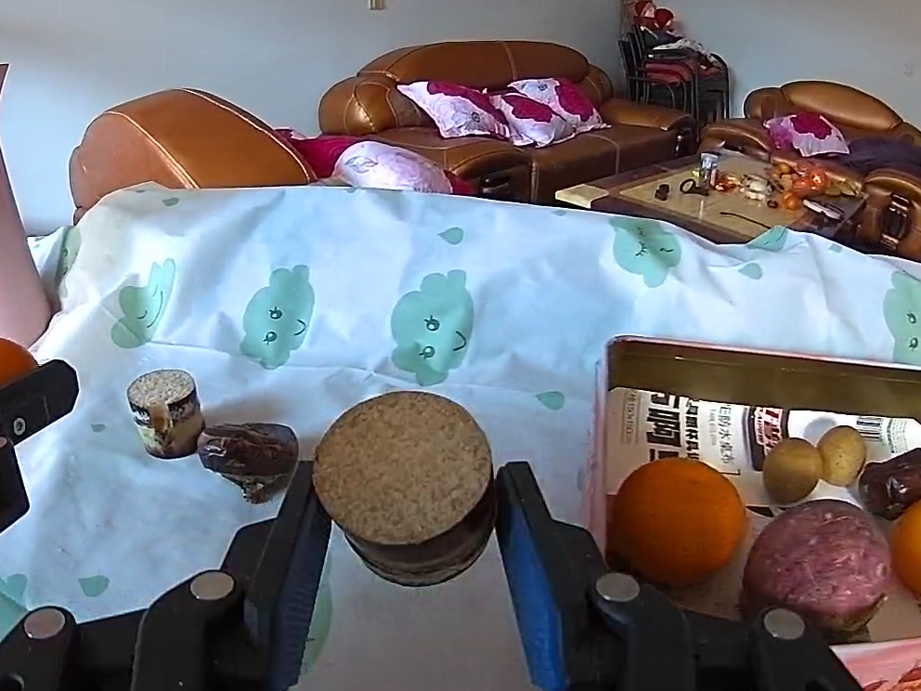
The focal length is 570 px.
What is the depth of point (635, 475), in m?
0.18
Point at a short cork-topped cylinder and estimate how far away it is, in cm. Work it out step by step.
Location: (404, 468)
Endpoints: (356, 406), (472, 562)
Apparent size = √((472 - 356)² + (562 - 406)²) = 194 px
Real size ≈ 3.9 cm
Depth = focal length · real size / apparent size = 570 · 3.9 / 194 = 11.5 cm
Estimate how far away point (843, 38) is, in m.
2.71
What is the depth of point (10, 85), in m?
1.65
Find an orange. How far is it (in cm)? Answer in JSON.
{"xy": [678, 523], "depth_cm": 15.7}
